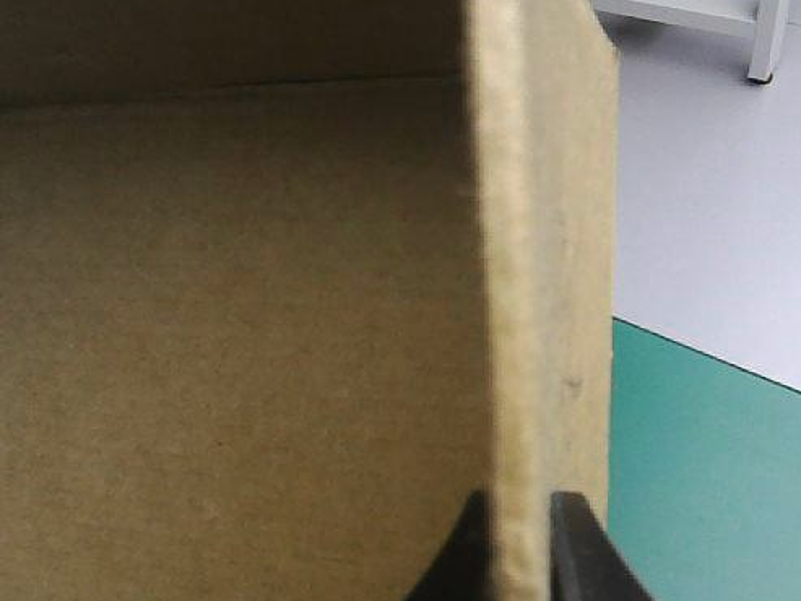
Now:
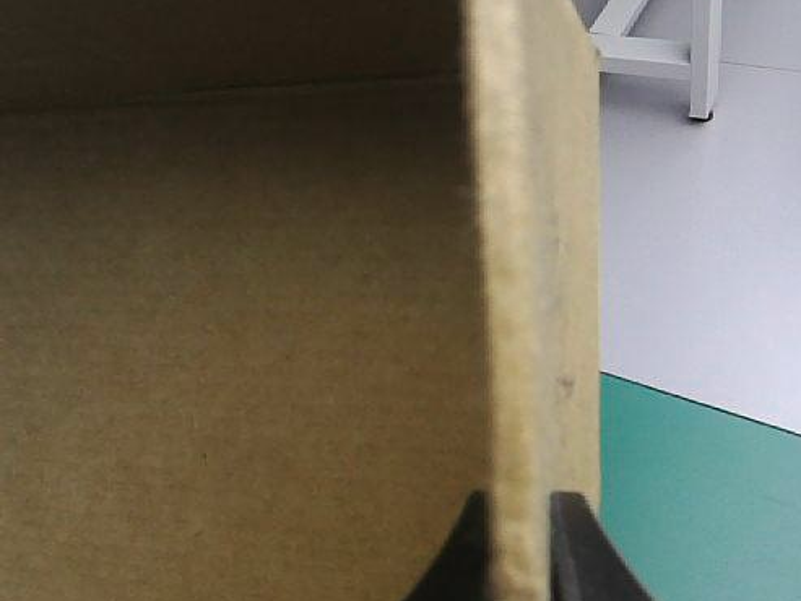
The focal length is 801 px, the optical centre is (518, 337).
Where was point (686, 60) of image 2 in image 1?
[752, 18]
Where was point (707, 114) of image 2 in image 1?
[767, 76]
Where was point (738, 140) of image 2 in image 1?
[798, 106]
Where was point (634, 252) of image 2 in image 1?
[680, 215]
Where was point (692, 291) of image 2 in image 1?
[738, 260]
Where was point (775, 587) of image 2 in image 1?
out of view
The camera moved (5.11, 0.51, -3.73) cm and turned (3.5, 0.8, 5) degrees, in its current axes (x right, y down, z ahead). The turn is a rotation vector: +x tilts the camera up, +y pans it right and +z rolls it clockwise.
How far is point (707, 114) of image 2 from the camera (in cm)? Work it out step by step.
Same point in image 1: (767, 76)
Lens distortion: small
Corrected for the turn = (767, 76) rotated by (-3.5, -0.8, -5) degrees = (729, 110)
Shift in x = 729 − 707 = 22 px
Pixels from centre = 729 − 518 = 211 px
Depth = (focal length × move right − pixels from centre × move ahead) ÷ shift = (801 × 5.11 − 211 × (-3.73)) ÷ 22 = (4093.11 − (-787.03)) ÷ 22 = 4880.14 ÷ 22 = 221.8 cm
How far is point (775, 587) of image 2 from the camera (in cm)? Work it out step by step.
Same point in image 1: out of view, so can't triangulate
Depth by eye ≈ 47.6 cm
